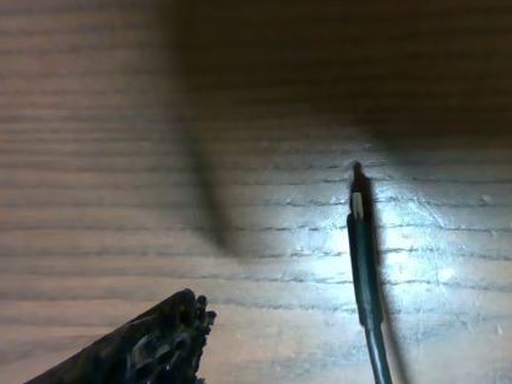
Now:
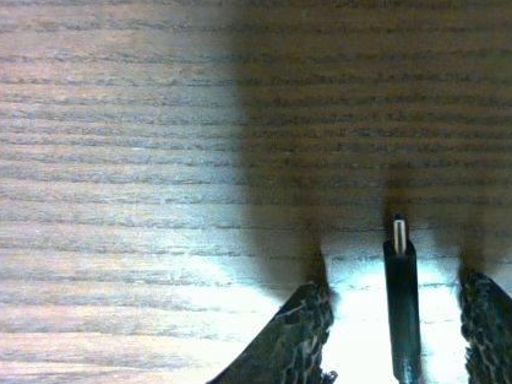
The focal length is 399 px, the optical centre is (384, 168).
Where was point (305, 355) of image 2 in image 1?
on the gripper
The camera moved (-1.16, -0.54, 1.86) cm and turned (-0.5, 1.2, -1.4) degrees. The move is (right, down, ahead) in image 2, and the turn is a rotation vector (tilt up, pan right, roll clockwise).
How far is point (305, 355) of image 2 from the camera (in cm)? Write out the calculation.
Same point in image 1: it moves with the camera, so can't triangulate
Depth by eye ≈ 7.1 cm
